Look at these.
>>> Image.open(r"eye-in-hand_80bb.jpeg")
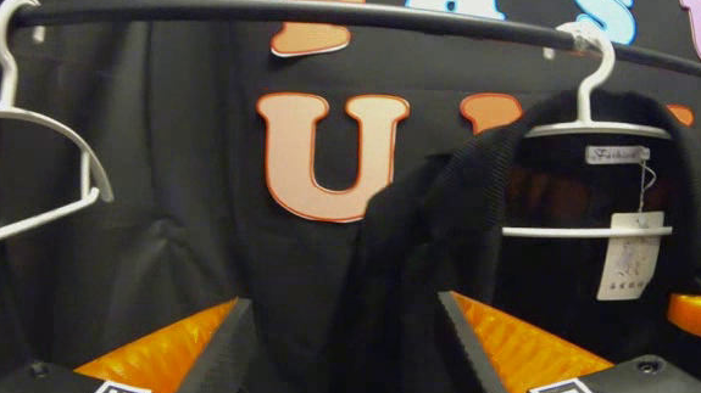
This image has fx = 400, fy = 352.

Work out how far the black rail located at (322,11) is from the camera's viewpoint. 0.222 m
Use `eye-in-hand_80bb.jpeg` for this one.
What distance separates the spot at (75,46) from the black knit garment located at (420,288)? 0.749 m
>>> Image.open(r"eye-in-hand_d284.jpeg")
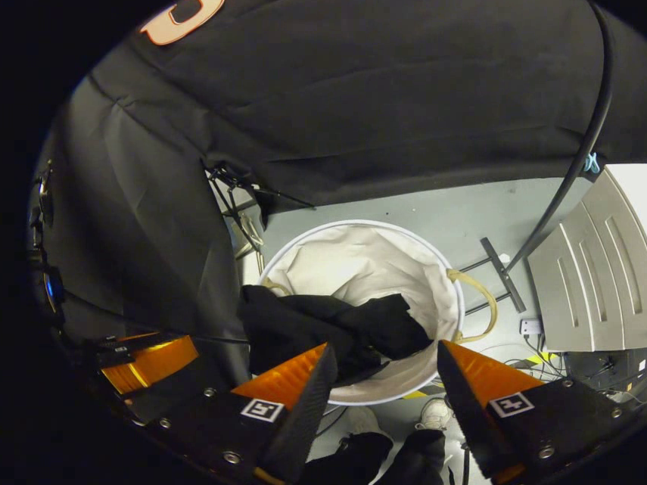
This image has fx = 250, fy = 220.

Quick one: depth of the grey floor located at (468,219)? 0.953 m
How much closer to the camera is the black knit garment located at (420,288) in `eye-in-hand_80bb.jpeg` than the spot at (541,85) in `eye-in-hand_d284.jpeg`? 0.052 m
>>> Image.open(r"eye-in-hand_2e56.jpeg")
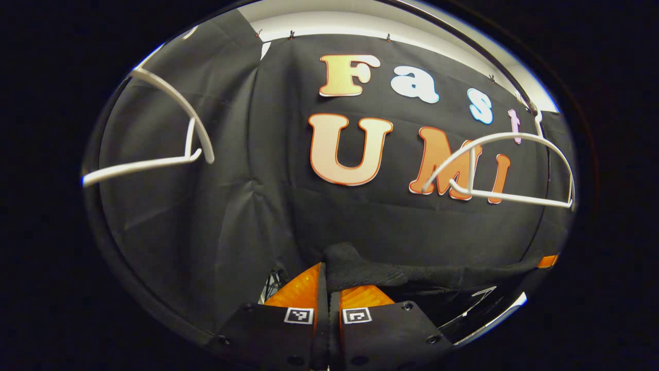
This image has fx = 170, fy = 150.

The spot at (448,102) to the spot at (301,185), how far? 0.861 m
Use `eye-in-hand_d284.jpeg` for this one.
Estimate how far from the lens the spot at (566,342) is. 0.368 m
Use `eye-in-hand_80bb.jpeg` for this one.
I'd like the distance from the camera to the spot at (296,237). 0.935 m
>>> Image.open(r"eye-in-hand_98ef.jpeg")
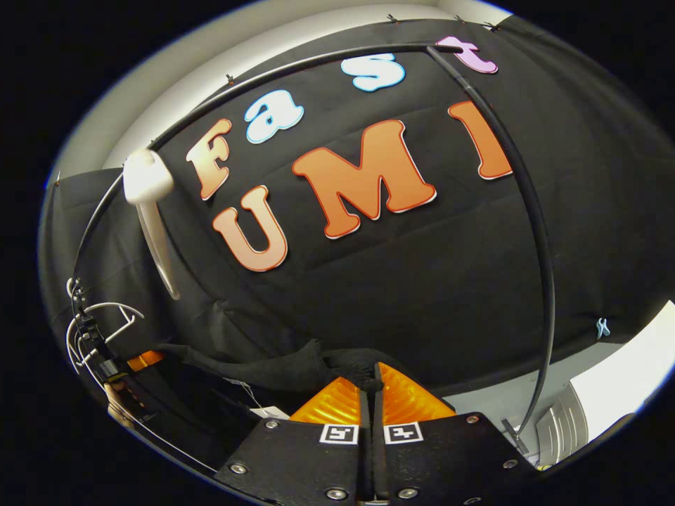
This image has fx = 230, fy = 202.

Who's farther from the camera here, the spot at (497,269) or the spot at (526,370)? The spot at (526,370)
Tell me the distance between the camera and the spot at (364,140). 0.613 m
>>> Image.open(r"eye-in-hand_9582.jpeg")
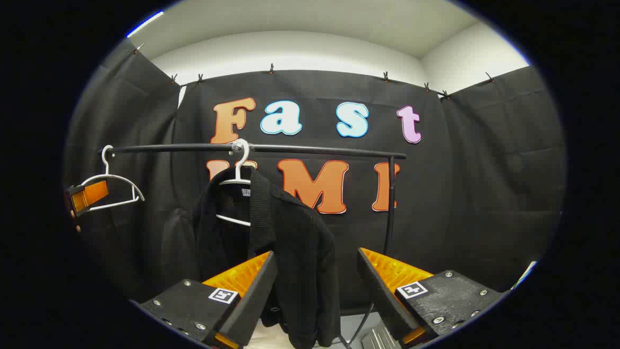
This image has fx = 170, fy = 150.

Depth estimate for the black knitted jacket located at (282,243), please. 0.281 m
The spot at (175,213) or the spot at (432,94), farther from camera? The spot at (432,94)
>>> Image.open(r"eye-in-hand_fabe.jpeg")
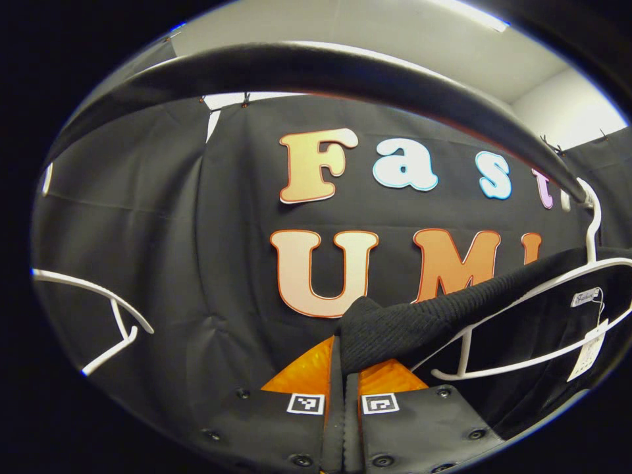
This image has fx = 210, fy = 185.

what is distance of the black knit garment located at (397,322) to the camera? 0.115 m
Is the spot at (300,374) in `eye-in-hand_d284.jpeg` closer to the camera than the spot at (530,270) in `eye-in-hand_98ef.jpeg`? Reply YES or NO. YES
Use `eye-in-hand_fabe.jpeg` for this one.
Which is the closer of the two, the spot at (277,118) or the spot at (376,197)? The spot at (376,197)
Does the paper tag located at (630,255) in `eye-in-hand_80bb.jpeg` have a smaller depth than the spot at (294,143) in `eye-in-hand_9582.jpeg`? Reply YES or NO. YES
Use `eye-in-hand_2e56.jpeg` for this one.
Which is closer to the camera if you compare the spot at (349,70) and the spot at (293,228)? The spot at (349,70)
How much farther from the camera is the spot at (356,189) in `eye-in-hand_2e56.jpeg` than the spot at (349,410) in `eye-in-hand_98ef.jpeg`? 0.613 m
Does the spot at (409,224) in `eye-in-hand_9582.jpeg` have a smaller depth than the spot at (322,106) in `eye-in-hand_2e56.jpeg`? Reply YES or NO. NO
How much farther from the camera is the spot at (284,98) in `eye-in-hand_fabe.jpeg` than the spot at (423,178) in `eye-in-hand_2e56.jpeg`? 0.176 m
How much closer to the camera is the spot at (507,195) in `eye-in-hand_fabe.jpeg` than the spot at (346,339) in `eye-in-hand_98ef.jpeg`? 0.315 m
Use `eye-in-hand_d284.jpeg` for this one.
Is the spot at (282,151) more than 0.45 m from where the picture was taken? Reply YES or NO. YES
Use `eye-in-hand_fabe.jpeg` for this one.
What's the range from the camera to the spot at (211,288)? 0.654 m
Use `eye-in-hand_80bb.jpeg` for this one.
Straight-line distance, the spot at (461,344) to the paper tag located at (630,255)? 0.244 m
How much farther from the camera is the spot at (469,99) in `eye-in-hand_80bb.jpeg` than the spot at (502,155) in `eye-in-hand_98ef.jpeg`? 0.286 m
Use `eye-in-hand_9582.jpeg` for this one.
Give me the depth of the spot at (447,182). 0.974 m
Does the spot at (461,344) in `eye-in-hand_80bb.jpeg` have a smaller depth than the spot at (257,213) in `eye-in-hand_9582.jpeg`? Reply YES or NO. YES
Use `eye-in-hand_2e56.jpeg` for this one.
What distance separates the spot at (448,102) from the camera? 0.525 m
